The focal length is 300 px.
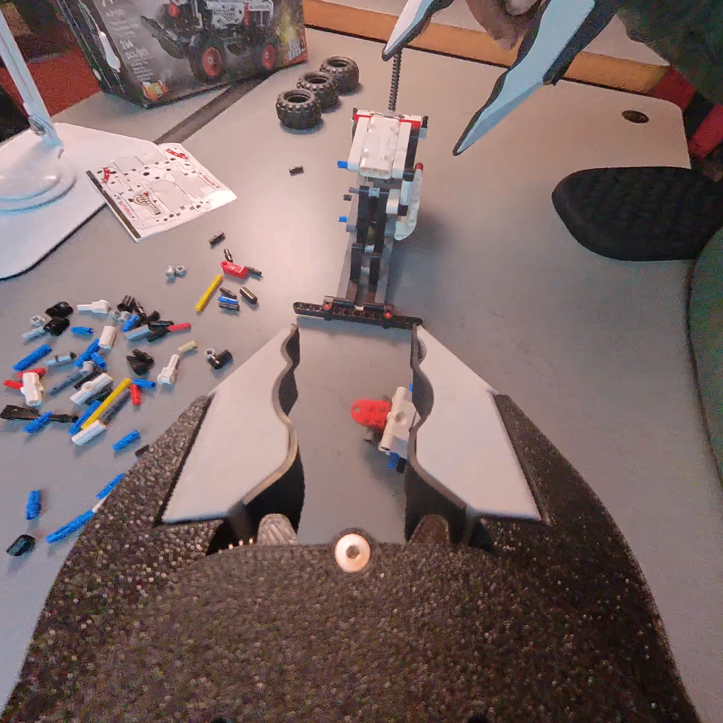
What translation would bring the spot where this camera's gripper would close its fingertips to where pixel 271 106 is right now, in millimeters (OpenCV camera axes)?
(-123, -332, 260)

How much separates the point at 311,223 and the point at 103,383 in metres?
0.221

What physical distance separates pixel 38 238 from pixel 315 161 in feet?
0.918

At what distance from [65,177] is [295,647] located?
46.0 cm

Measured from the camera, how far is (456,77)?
470mm

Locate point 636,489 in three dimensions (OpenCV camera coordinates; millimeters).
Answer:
(176, 82, 194)

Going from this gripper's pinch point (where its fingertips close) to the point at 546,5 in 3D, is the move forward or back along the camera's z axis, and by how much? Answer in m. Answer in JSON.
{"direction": "forward", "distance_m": 0.033}

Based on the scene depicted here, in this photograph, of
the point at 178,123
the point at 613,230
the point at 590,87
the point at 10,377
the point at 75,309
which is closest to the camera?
the point at 10,377

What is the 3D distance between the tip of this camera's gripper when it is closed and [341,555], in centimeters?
11.0

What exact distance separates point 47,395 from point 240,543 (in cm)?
24.0

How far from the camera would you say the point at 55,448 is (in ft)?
0.635

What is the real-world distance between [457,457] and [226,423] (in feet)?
0.202

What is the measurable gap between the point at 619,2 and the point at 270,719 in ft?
1.134

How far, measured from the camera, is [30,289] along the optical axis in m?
0.252

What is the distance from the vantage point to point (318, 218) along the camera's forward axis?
308 mm

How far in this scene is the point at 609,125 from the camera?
1.363 ft

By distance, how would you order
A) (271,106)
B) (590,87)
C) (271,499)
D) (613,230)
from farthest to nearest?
(590,87) → (271,106) → (613,230) → (271,499)

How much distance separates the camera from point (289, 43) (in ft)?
1.474

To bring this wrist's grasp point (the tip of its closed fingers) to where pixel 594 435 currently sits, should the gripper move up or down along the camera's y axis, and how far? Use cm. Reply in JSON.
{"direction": "down", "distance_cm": 6.6}

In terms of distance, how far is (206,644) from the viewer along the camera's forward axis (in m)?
0.042

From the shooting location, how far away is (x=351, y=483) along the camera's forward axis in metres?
0.191

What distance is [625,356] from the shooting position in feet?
0.795

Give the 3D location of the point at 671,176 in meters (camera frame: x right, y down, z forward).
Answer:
(0.334, -0.199, 0.327)

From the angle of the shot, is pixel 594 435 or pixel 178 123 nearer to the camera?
pixel 594 435

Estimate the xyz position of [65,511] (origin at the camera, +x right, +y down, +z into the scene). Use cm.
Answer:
(-17.3, 8.7, 17.7)

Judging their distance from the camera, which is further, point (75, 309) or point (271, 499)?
point (75, 309)

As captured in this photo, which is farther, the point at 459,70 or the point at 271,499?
the point at 459,70
